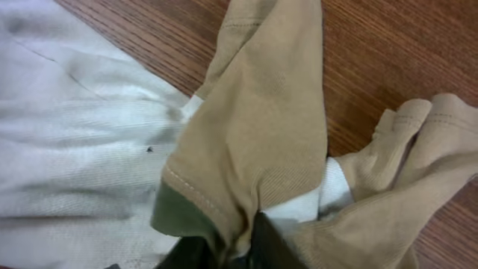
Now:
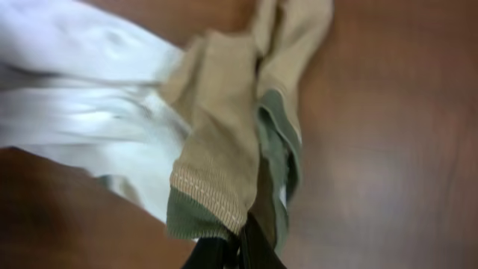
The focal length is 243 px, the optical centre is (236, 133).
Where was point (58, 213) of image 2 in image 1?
out of view
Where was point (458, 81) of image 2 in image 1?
out of view
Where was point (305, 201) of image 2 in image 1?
out of view
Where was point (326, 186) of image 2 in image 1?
out of view
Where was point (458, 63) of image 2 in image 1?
out of view
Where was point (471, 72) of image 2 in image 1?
out of view
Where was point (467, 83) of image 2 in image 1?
out of view
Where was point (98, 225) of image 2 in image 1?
out of view
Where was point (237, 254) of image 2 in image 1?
on the gripper
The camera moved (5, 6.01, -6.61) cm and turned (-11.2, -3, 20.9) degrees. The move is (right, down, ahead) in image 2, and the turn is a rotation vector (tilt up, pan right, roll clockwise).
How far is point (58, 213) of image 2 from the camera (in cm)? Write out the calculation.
In image 1: out of view, so can't triangulate
Estimated depth ≈ 17.5 cm
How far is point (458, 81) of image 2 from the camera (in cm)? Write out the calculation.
In image 1: out of view, so can't triangulate
Estimated depth ≈ 18.9 cm
